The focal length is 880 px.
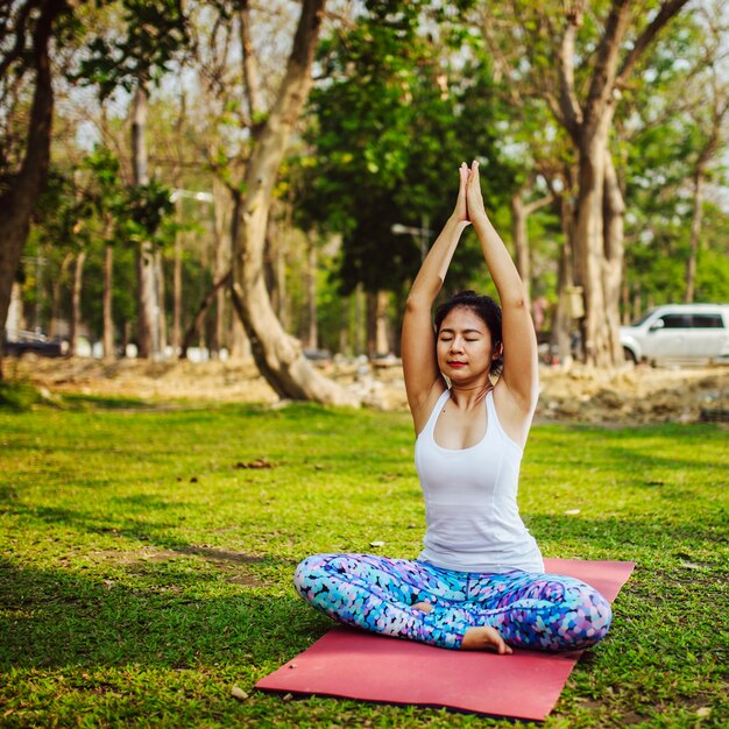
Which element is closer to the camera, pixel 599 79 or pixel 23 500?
pixel 23 500

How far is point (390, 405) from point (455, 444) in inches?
457

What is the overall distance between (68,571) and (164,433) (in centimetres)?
691

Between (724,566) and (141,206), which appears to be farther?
(141,206)

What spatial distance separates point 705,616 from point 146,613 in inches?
97.2

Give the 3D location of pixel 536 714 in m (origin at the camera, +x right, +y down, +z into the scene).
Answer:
(0.54, 1.10, 2.76)

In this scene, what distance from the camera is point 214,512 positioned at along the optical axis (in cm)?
636

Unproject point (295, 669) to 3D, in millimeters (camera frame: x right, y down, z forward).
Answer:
(-254, 1115, 3213)

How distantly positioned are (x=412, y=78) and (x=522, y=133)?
8.16 meters

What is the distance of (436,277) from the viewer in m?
3.90

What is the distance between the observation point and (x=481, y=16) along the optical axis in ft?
64.1

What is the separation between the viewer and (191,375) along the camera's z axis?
66.1ft

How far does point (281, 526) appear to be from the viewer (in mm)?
5867

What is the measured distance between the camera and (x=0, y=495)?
700cm

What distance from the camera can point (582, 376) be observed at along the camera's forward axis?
54.3 ft

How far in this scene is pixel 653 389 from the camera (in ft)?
51.4

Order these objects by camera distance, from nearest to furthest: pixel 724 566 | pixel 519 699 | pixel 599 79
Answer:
1. pixel 519 699
2. pixel 724 566
3. pixel 599 79

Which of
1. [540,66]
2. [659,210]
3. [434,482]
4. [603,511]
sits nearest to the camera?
[434,482]

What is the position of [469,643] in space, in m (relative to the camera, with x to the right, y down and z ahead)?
(0.40, 1.07, 3.37)

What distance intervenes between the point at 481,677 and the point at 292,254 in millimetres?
37619

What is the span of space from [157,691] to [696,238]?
3542cm

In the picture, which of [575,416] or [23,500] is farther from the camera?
[575,416]

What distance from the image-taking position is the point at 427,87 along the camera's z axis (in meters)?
27.4
